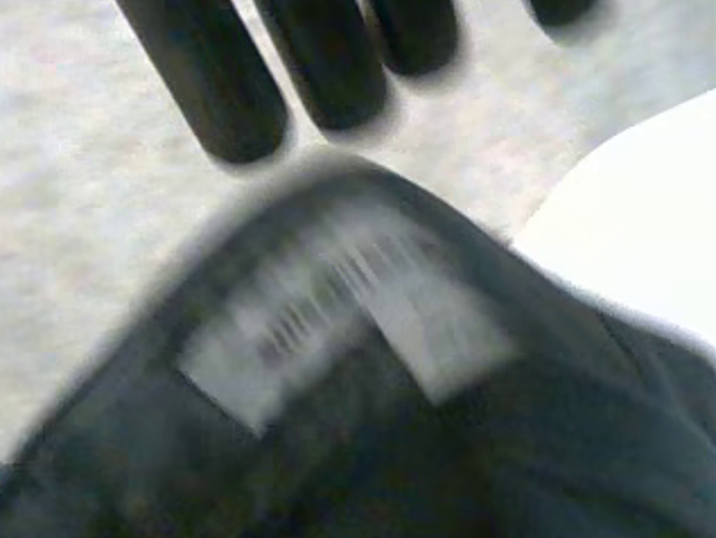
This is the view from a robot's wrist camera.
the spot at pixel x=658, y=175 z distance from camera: 0.727 metres
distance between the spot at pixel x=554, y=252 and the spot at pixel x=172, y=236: 0.305 metres
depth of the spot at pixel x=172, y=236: 0.684 metres
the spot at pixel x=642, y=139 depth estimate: 0.833 metres
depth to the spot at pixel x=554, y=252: 0.737 metres
